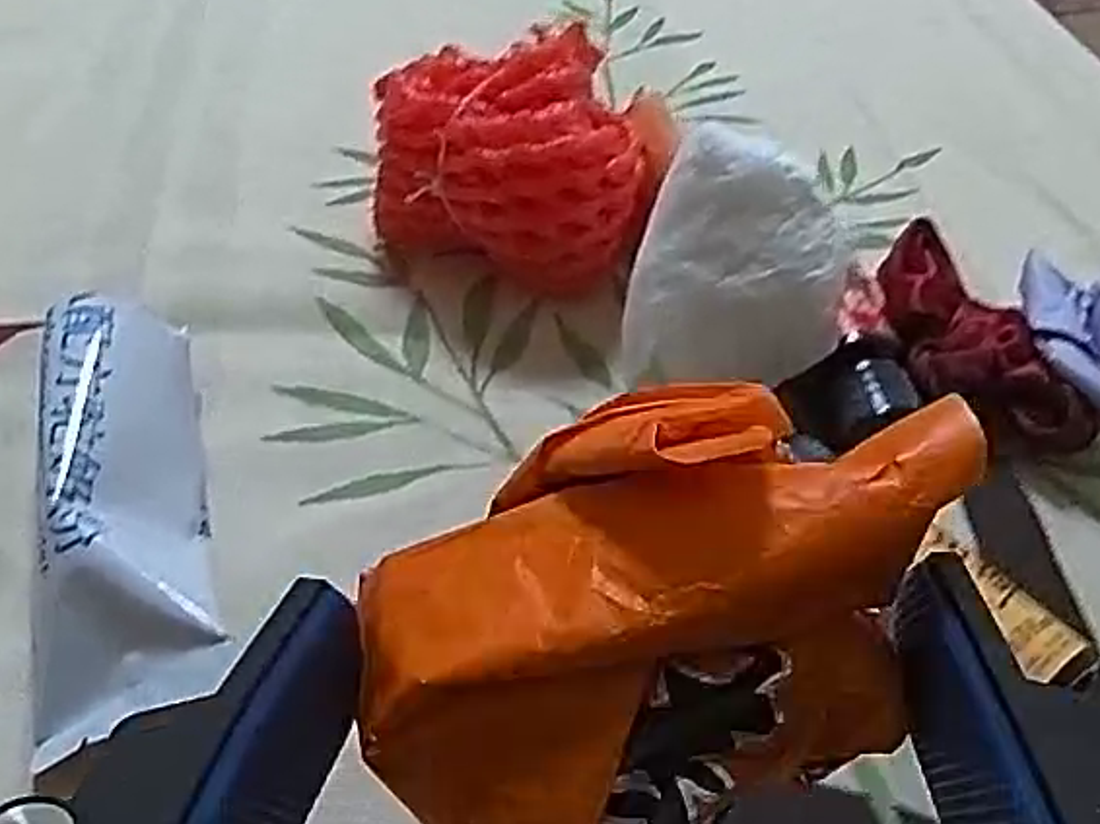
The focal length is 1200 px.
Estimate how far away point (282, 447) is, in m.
0.230
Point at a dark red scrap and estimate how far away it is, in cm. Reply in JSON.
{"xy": [968, 337], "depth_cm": 24.8}
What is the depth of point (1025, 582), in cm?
21.6
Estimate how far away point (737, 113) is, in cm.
35.3
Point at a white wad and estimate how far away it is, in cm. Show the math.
Position in the image: (735, 249)
Endpoints: (642, 241), (840, 309)
Apparent size = √((840 − 642)² + (309 − 241)²) = 209 px
Actual size ≈ 4.0 cm
Depth = focal length × actual size / apparent size = 1200 × 4.0 / 209 = 23.0 cm
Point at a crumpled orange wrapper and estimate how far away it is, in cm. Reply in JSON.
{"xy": [609, 648], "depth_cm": 10.1}
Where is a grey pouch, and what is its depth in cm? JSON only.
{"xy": [109, 473], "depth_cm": 19.2}
